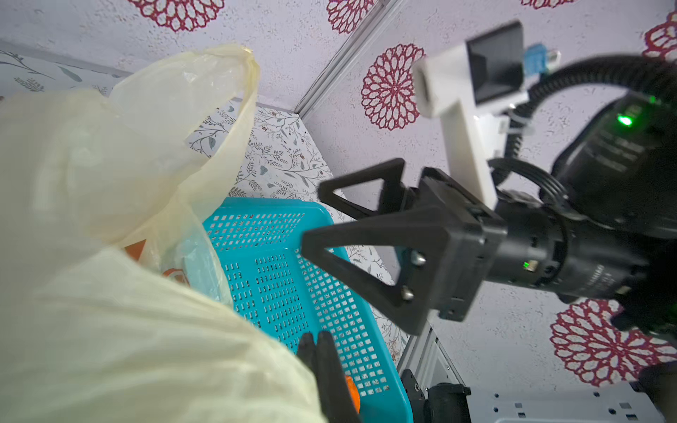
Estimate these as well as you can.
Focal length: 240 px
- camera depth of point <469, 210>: 124 millimeters
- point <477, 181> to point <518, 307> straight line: 628 millimeters
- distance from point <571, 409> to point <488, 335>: 343 millimeters
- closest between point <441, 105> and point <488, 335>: Point <441, 105>
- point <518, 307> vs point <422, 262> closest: Point <422, 262>
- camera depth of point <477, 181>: 138 millimeters
